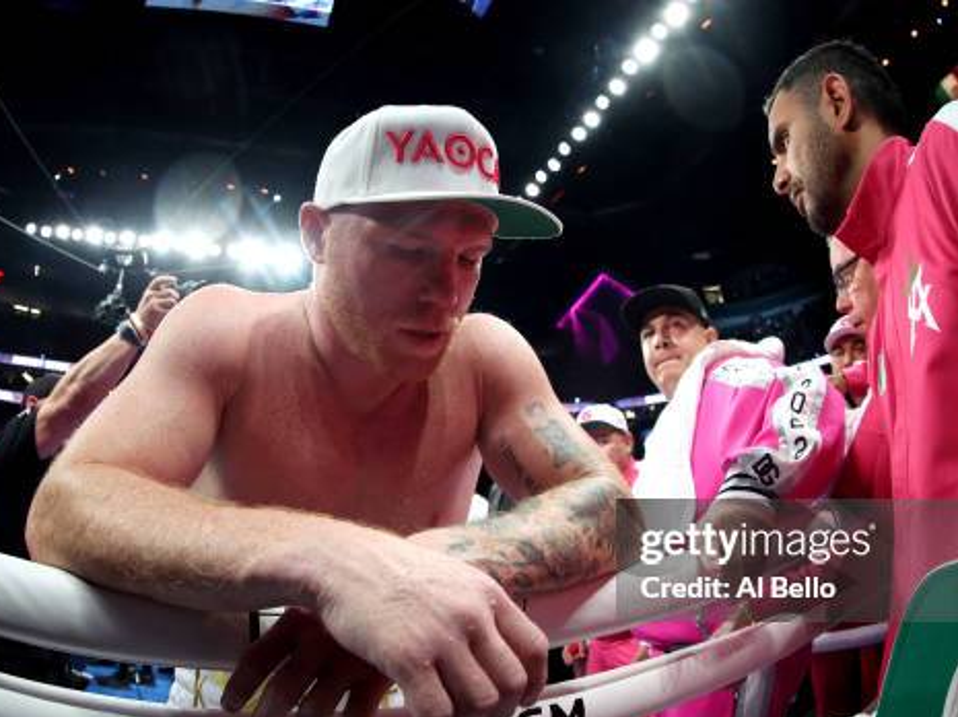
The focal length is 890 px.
Depth to the white baseball cap at (425,167), please. Use millimetres. Reply in plain English.
Close to 969 mm.

Looking at this photo, is pixel (586,693) farther from the camera than pixel (400,283)? True or false?
false

What is the distance between pixel (153,406) and the white baseball cap at (425,167), measured point to point? Use millimetres. Reply in plain English.
379 mm or so.

Now find how far pixel (400,283) is from pixel (586,693). Use millimetres. Reply in plain English.
I get 470 mm.

What distance separates pixel (769,557) from the camera? Use millimetres. Reply in plain English.
Estimated at 931 mm.

Checking: how far is pixel (153,406) from my camera right now? Use millimetres. Reply in plain English.
The camera is 894 mm from pixel (153,406).

